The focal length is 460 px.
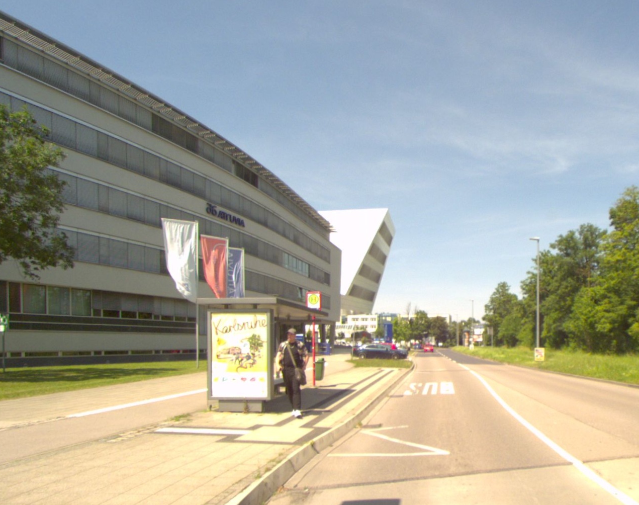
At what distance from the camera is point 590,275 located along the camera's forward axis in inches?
2057

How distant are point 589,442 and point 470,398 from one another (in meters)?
6.95

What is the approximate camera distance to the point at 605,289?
4065 cm

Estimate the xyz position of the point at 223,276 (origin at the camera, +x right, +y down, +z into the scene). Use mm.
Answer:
(-4945, 1504, 27641)

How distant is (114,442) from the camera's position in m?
7.72

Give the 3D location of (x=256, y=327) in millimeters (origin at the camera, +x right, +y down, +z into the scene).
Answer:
(-1198, 1534, 9775)

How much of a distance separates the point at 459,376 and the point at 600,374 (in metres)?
6.78

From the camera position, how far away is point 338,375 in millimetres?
20944

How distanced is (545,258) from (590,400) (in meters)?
62.7

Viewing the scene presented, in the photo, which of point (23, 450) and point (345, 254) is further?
point (345, 254)

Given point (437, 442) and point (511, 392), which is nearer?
point (437, 442)

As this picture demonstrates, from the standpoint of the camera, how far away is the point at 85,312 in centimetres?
3276

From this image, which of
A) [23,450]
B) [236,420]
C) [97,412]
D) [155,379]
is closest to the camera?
[23,450]

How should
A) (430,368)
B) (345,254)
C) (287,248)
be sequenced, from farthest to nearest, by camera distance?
(345,254) > (287,248) > (430,368)

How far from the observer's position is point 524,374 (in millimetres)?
22468

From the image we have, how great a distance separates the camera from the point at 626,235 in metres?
39.5

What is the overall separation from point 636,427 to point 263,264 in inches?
1619

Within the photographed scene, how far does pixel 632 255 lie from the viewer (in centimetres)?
3812

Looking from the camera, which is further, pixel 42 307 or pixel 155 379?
pixel 42 307

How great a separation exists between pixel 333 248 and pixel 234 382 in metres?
59.8

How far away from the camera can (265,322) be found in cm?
972

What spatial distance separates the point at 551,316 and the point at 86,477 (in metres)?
66.9

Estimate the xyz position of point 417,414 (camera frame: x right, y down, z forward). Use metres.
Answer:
(2.43, 3.98, 10.74)
